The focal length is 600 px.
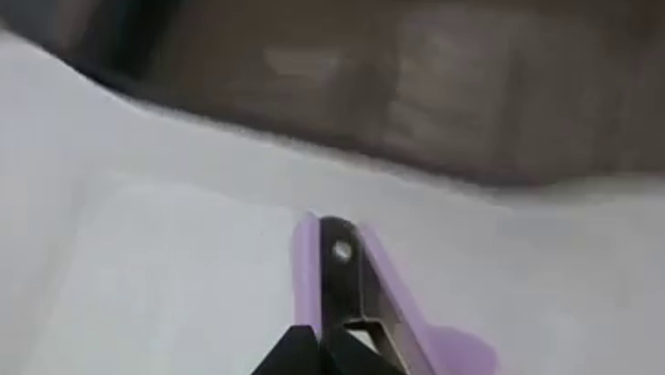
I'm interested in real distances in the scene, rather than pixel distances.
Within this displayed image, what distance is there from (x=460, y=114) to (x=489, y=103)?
10 millimetres

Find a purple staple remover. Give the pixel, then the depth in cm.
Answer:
(359,295), 12.7 cm

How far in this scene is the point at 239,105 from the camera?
0.22m

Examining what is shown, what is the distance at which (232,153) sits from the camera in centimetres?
17.0

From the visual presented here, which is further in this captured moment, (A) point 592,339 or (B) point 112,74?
(B) point 112,74

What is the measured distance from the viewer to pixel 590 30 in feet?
0.71

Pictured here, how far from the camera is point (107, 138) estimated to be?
19.3 centimetres

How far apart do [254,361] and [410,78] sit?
0.369ft

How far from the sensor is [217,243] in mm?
203

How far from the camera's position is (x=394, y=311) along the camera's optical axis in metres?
0.13

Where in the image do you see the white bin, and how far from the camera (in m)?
(24, 353), 0.197 m

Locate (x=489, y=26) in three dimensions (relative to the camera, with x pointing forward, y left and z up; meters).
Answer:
(0.222, -0.054, 0.056)

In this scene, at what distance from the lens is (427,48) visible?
222 millimetres

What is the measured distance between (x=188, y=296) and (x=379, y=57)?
0.359ft

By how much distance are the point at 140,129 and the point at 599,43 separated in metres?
0.15

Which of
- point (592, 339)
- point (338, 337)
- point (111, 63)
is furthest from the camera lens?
point (111, 63)

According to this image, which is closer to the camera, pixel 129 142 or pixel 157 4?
pixel 129 142

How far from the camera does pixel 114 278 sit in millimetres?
204

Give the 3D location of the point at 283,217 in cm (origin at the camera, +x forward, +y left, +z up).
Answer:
(20.3, 1.7, -1.1)
